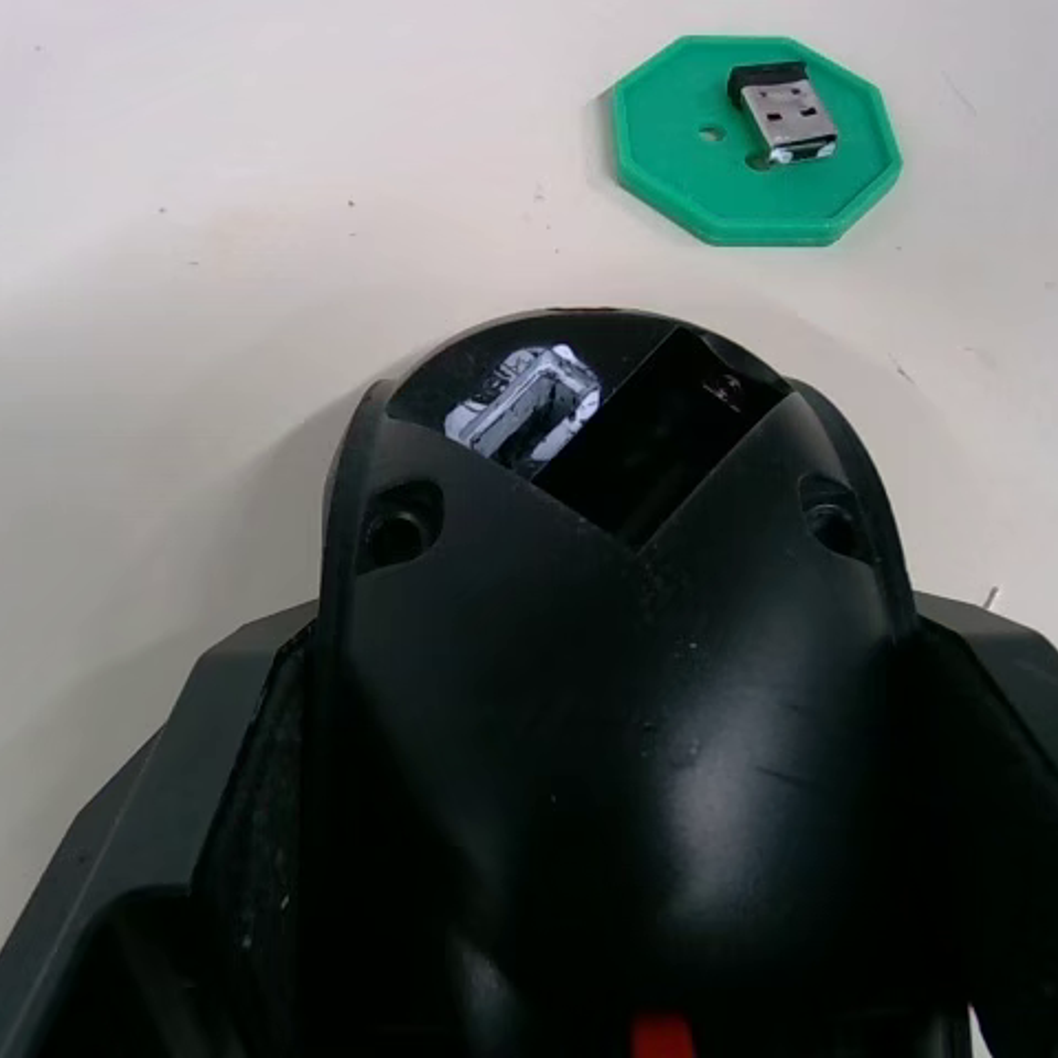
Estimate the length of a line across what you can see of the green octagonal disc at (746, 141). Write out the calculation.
Actual span ~ 4.8 cm
Opposite edges: (616, 141), (893, 141)
Span in pixels = 893 - 616 = 277 px
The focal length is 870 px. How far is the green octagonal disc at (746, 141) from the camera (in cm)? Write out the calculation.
Depth = focal length * actual span / span in pixels = 870 * 4.8 / 277 = 15.1 cm
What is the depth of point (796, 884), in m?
0.073
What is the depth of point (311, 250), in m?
0.140
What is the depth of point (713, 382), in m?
0.096
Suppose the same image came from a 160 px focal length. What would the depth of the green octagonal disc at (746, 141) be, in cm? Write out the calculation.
Depth = focal length * actual span / span in pixels = 160 * 4.8 / 277 = 2.8 cm
